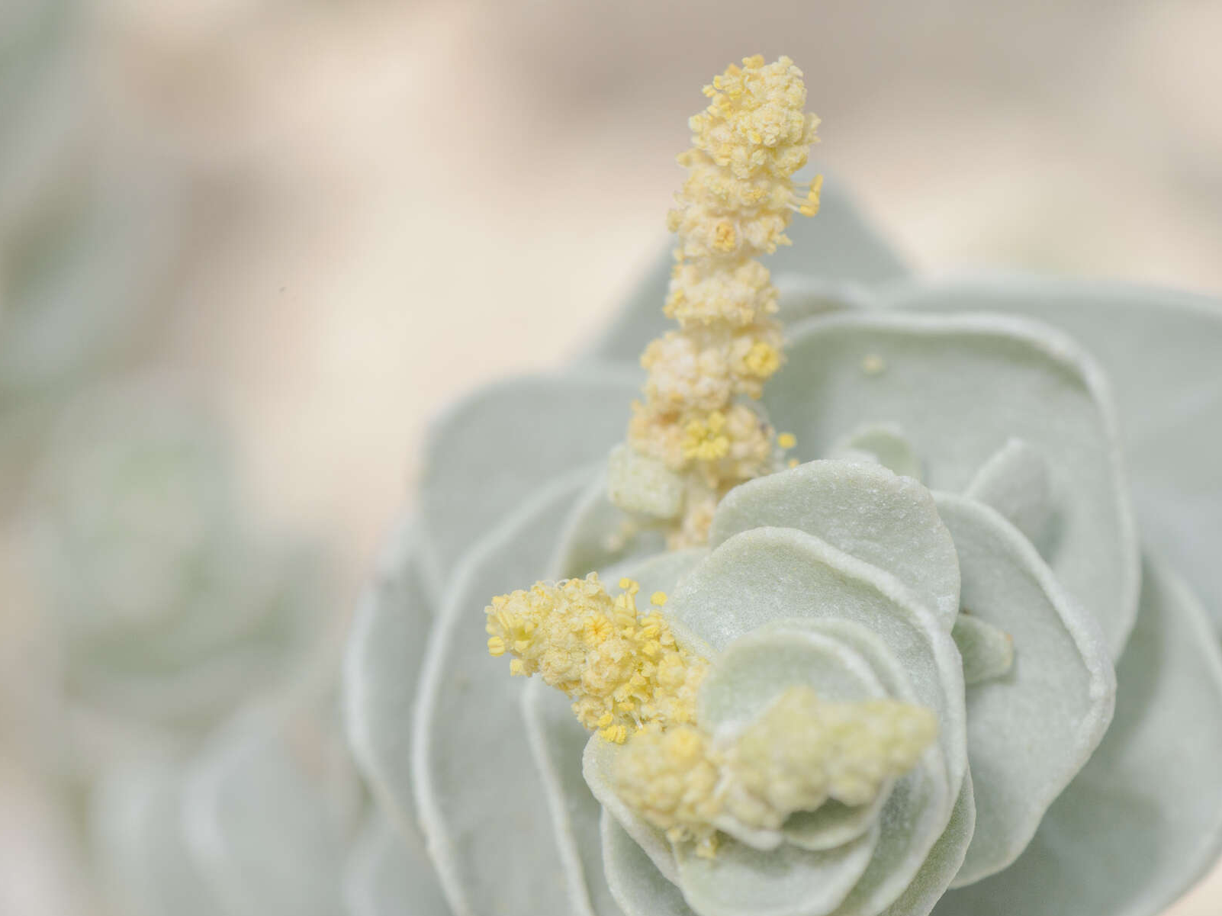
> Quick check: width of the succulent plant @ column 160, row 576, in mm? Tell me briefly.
The real width of the succulent plant @ column 160, row 576 is roughly 23 millimeters.
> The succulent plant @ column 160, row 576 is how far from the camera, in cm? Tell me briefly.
The depth of the succulent plant @ column 160, row 576 is 12.7 centimeters.
